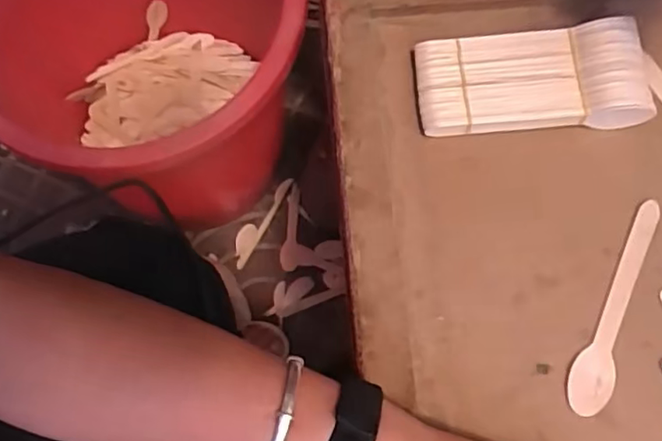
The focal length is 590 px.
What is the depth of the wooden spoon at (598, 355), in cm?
39.3
